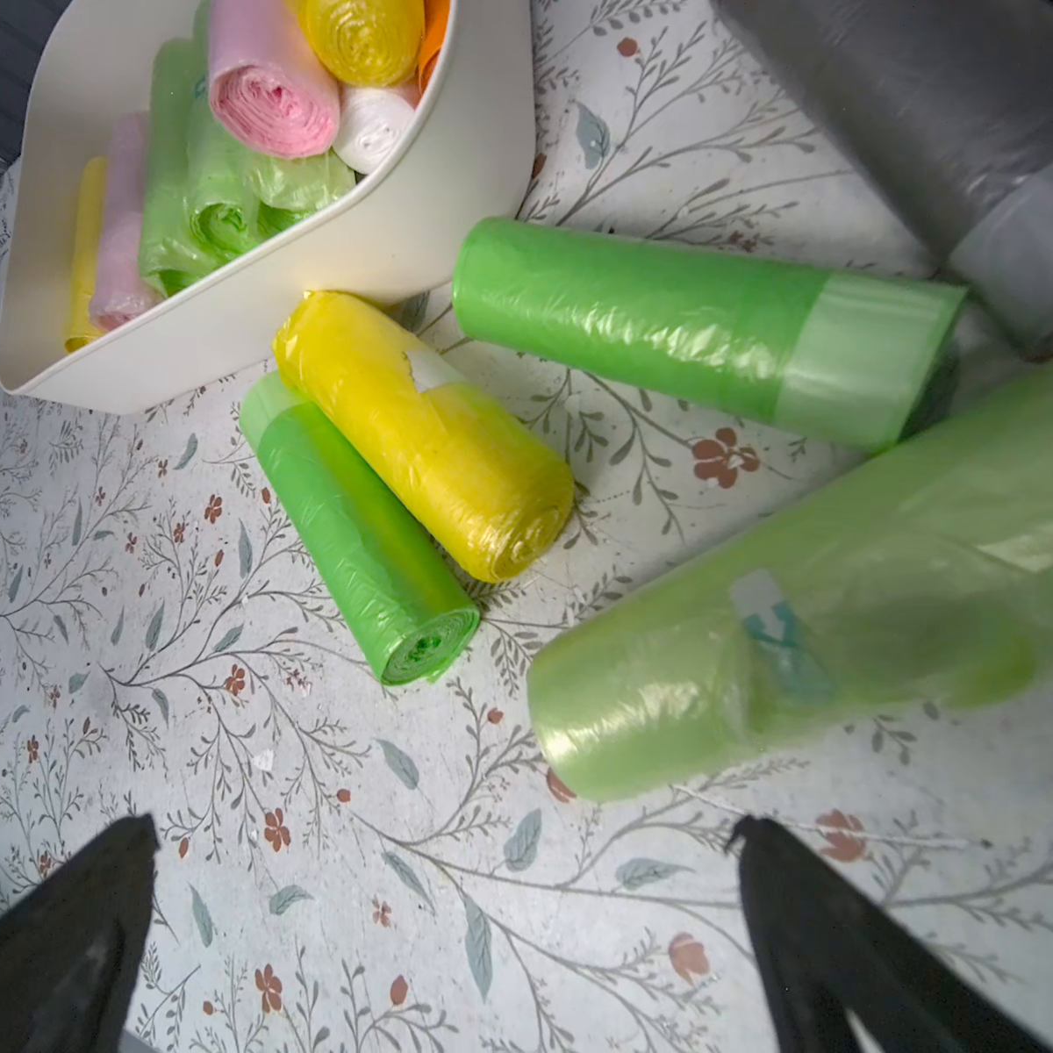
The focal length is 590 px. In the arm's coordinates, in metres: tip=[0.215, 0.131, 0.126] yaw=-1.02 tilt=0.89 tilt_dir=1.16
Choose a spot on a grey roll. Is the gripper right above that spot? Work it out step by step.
Grey roll: at (1030, 135)
Spot straight below the gripper: (616, 783)
Gap right in the picture ≈ 0.100 m
Gap up in the picture ≈ 0.136 m
Picture right, in the arm's axes = (cos(yaw), sin(yaw)) = (cos(-1.02), sin(-1.02)) = (0.523, -0.852)
Picture up, in the arm's axes = (-sin(yaw), cos(yaw)) = (0.852, 0.523)
Move = gap right · picture right + gap up · picture up = 0.100 · (0.523, -0.852) + 0.136 · (0.852, 0.523) = (0.168, -0.014) m
New position = tip + move = (0.215, 0.131) + (0.168, -0.014) = (0.383, 0.117) m
Length of the move = √(0.168² + (-0.014)²) = 0.169 m
Lined up (within 0.02 m)? 0.169 ≥ 0.02, so no
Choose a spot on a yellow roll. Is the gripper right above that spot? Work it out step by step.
Yellow roll: at (419, 430)
Spot straight below the gripper: (616, 783)
Gap right in the picture ≈ -0.064 m
Gap up in the picture ≈ 0.103 m
Picture right, in the arm's axes = (cos(yaw), sin(yaw)) = (cos(-1.02), sin(-1.02)) = (0.523, -0.852)
Picture up, in the arm's axes = (-sin(yaw), cos(yaw)) = (0.852, 0.523)
Move = gap right · picture right + gap up · picture up = -0.064 · (0.523, -0.852) + 0.103 · (0.852, 0.523) = (0.054, 0.108) m
New position = tip + move = (0.215, 0.131) + (0.054, 0.108) = (0.269, 0.239) m
Length of the move = √(0.054² + 0.108²) = 0.121 m
Lined up (within 0.02 m)? 0.121 ≥ 0.02, so no
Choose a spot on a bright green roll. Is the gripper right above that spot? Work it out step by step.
Bright green roll: at (354, 537)
Spot straight below the gripper: (616, 783)
Gap right in the picture ≈ -0.101 m
Gap up in the picture ≈ 0.073 m
Picture right, in the arm's axes = (cos(yaw), sin(yaw)) = (cos(-1.02), sin(-1.02)) = (0.523, -0.852)
Picture up, in the arm's axes = (-sin(yaw), cos(yaw)) = (0.852, 0.523)
Move = gap right · picture right + gap up · picture up = -0.101 · (0.523, -0.852) + 0.073 · (0.852, 0.523) = (0.009, 0.124) m
New position = tip + move = (0.215, 0.131) + (0.009, 0.124) = (0.224, 0.255) m
Length of the move = √(0.009² + 0.124²) = 0.124 m
Lined up (within 0.02 m)? 0.124 ≥ 0.02, so no
